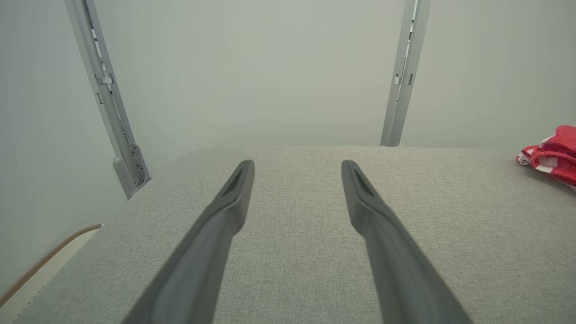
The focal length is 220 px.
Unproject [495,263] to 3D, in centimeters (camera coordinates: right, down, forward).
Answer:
(23.3, 12.1, 23.3)

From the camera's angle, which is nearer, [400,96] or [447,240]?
[447,240]

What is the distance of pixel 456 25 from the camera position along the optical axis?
637 millimetres

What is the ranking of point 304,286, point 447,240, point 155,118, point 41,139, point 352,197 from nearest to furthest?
point 352,197, point 304,286, point 447,240, point 41,139, point 155,118

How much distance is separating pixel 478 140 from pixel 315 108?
2.050 ft

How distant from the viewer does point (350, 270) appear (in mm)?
234

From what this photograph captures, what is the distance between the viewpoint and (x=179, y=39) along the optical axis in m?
0.69

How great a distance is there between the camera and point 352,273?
232mm

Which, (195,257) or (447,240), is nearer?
(195,257)

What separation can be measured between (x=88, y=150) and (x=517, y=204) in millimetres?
979

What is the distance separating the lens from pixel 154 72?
0.74m

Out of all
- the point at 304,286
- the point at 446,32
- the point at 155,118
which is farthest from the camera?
the point at 155,118

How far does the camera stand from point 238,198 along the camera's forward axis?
0.270 feet

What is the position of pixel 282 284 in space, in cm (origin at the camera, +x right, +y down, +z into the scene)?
(-0.4, 13.3, 22.5)

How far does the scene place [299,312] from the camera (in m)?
0.20

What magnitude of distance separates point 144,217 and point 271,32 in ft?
2.00

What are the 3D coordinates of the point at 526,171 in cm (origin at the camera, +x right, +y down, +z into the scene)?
(46.4, 3.0, 40.1)

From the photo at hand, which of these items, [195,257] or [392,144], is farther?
[392,144]

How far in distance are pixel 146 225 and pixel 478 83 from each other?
3.246 ft

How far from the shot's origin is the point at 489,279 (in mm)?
219

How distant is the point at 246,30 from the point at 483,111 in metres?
0.85

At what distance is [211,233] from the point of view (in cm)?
7.0

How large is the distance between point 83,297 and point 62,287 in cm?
3.9
